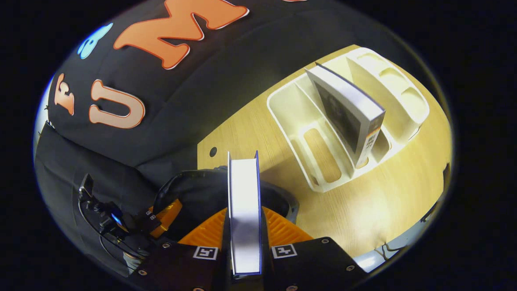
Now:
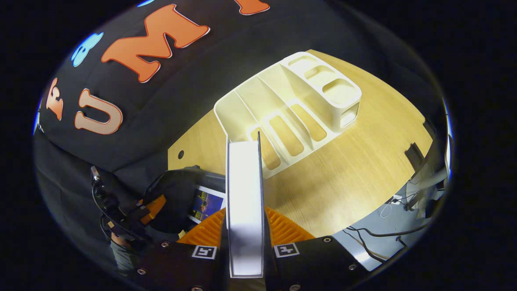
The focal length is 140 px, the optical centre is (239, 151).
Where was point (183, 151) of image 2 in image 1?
[215, 148]
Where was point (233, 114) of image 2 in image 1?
[287, 109]
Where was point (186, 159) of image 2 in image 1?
[219, 158]
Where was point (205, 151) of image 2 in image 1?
[243, 149]
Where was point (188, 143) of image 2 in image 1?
[222, 140]
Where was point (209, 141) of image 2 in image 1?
[249, 140]
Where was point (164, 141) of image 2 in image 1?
[193, 136]
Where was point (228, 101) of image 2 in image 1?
[285, 93]
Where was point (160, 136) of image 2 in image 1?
[189, 131]
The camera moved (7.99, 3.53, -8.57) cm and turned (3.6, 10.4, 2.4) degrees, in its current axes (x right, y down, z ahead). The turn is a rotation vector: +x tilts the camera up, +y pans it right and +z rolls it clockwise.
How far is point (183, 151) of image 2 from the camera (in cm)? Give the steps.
Same point in image 1: (215, 148)
Lens distortion: small
With the camera's turn undone = (215, 148) rotated by (-3.6, -10.4, -2.4) degrees = (188, 159)
Parallax in y = 159 - 151 = 8 px, too small to triangulate
Estimated depth ≈ 73.9 cm
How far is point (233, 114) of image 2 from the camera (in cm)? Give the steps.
Same point in image 1: (287, 109)
Lens distortion: too large to triangulate
Estimated depth ≈ 43.2 cm
